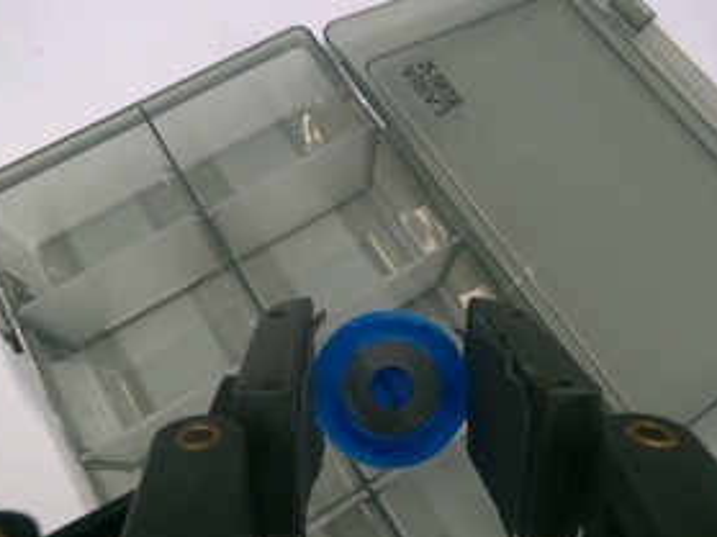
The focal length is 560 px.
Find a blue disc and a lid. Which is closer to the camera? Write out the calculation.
Blue disc: at (389, 363), depth ~ 9.5 cm
Lid: at (695, 268), depth ~ 20.8 cm
Depths: 9.5 < 20.8
Answer: blue disc
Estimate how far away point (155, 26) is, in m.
0.250
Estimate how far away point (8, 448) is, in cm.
19.3
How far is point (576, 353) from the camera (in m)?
0.198
